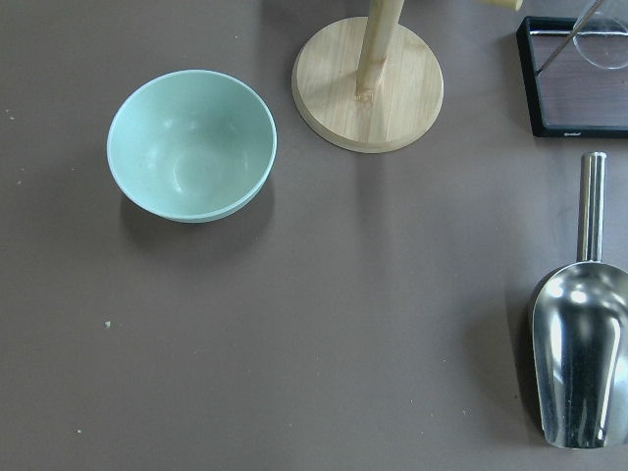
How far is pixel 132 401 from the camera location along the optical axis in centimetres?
35.7

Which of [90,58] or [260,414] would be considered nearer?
[260,414]

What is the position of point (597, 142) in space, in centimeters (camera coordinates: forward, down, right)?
(44.7, -9.0, 27.9)

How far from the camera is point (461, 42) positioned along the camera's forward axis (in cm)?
47.4

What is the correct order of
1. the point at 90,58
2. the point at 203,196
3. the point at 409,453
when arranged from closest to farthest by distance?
the point at 409,453 → the point at 203,196 → the point at 90,58

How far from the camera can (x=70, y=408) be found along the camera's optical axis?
0.35 metres

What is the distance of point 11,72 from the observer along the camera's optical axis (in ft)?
1.44

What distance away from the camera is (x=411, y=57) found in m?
0.45

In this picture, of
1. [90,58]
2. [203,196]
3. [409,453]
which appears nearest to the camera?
[409,453]

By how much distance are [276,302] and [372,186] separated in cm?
13.8

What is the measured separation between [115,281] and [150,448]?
0.14m

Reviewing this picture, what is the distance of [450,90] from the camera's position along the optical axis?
45.6 cm

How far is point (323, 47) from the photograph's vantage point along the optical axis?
1.480 ft

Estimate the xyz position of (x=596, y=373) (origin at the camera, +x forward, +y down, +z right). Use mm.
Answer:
(356, 110, 221)

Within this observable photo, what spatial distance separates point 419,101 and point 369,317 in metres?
0.21

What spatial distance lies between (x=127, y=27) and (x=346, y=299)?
13.86 inches

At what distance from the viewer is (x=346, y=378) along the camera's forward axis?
37.0cm

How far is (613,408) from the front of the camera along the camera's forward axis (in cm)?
35.0

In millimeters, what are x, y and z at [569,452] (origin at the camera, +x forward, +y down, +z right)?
(359, 174, 202)

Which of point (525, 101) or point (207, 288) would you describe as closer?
point (207, 288)

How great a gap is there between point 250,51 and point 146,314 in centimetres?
27.5

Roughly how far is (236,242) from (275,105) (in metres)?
0.14

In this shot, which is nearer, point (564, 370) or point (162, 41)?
point (564, 370)
